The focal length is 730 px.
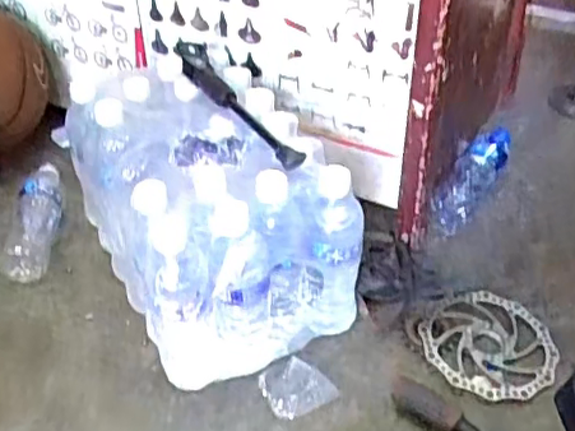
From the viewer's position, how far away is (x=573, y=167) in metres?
1.125

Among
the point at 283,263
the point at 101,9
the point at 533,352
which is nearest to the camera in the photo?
the point at 283,263

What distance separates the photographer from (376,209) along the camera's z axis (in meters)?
0.983

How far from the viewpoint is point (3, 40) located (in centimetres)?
100.8

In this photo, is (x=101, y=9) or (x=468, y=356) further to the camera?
(x=101, y=9)

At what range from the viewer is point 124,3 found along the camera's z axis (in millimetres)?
1010

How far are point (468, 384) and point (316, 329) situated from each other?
0.180 m

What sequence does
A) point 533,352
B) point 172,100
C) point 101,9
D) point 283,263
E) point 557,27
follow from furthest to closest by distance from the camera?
point 557,27
point 101,9
point 172,100
point 533,352
point 283,263

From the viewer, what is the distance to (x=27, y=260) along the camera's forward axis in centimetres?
89.8

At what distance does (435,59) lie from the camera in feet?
2.651

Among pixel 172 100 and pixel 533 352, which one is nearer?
pixel 533 352

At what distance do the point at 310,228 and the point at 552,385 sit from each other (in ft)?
1.028

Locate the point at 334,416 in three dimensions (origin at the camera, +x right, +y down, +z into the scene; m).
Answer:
(0.049, 0.210, 0.768)

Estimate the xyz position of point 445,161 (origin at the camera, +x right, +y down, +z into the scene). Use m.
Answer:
(0.227, -0.078, 1.059)

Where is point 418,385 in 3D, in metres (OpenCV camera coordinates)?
(0.139, 0.180, 0.780)

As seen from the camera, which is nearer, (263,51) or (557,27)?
(263,51)

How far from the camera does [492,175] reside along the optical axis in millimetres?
1042

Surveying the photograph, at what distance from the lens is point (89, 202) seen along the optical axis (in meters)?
0.962

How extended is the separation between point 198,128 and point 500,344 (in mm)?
432

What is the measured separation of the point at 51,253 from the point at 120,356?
19.4 centimetres

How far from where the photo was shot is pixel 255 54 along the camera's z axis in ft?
3.125

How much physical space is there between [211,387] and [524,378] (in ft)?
1.128

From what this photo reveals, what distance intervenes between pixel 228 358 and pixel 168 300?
13.6 centimetres
